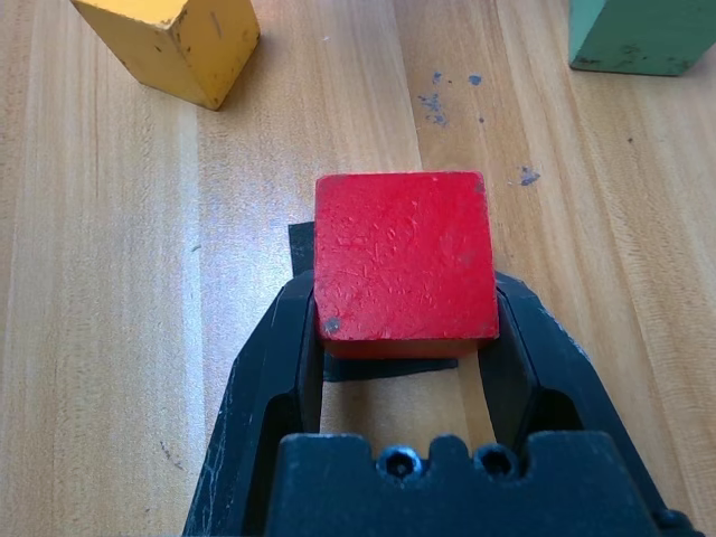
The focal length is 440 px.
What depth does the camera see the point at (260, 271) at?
The point at (260, 271) lies at roughly 14.7 cm from the camera.
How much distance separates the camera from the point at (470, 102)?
The z-distance from the camera to the point at (470, 102) is 15.8 cm.
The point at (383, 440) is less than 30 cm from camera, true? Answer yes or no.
Yes.
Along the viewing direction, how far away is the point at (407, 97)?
The range from the camera to the point at (407, 97) is 16.1 cm.
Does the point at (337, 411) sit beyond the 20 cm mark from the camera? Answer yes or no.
No.
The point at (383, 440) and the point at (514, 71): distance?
The actual distance between the point at (383, 440) and the point at (514, 71) is close to 13.6 cm.
